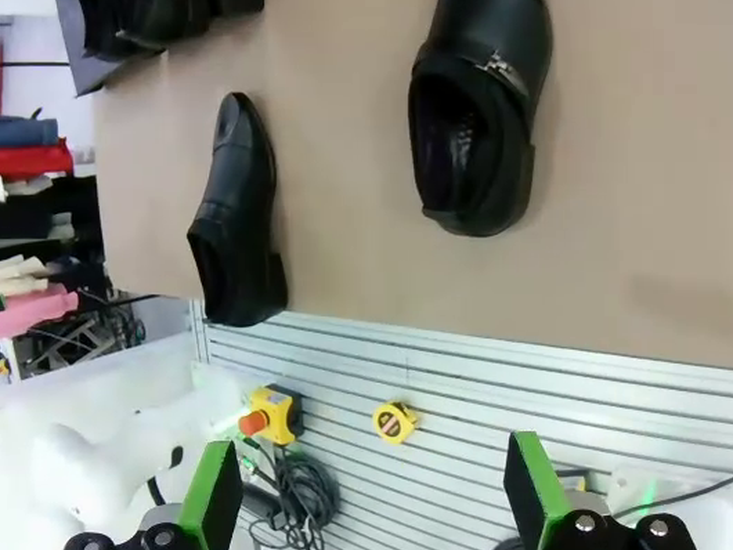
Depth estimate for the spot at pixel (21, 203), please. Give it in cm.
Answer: Approx. 144.7 centimetres.
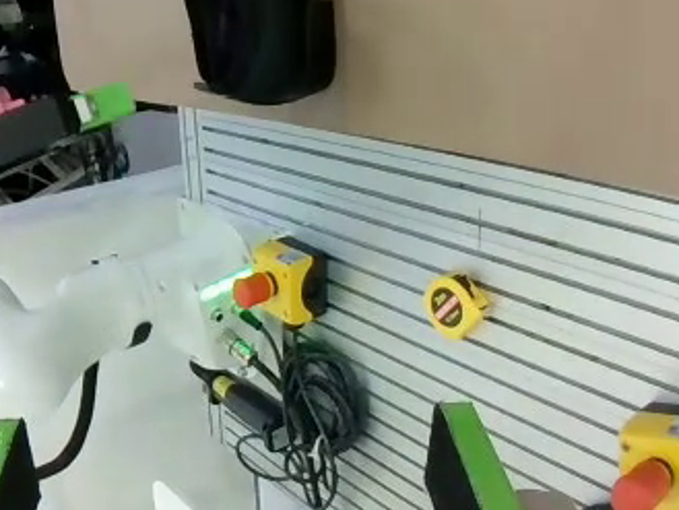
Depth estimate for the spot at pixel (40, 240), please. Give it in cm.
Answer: Approx. 187.6 centimetres.
